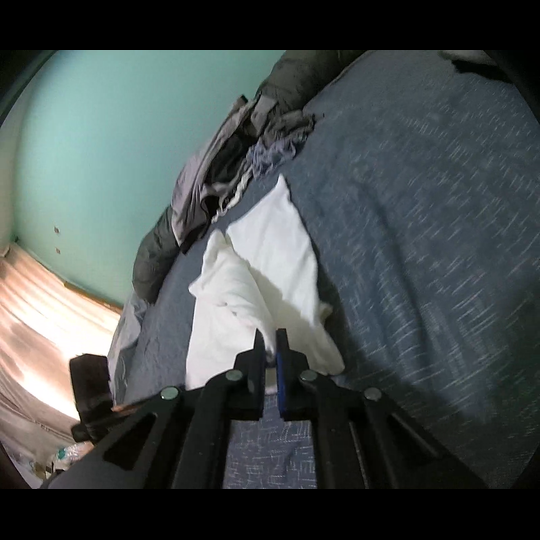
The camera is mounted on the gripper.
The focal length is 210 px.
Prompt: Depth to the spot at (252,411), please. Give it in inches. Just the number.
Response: 2.6

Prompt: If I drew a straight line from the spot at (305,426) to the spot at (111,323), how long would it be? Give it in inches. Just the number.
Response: 89.5

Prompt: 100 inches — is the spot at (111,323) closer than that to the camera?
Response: yes

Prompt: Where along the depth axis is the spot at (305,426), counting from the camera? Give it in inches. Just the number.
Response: 4.6

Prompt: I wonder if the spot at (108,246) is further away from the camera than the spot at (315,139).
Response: yes

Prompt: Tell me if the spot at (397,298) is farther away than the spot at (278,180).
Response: no

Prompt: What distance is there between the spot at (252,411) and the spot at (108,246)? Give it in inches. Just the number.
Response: 72.7

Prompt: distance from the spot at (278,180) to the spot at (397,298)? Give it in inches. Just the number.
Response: 12.2

